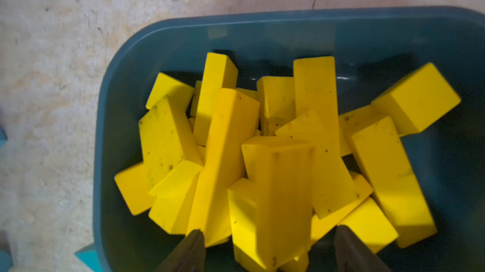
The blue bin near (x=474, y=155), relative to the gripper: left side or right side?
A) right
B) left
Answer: A
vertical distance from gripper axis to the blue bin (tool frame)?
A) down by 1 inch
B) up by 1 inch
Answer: B
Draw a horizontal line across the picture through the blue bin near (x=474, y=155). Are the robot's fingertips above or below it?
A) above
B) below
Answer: B
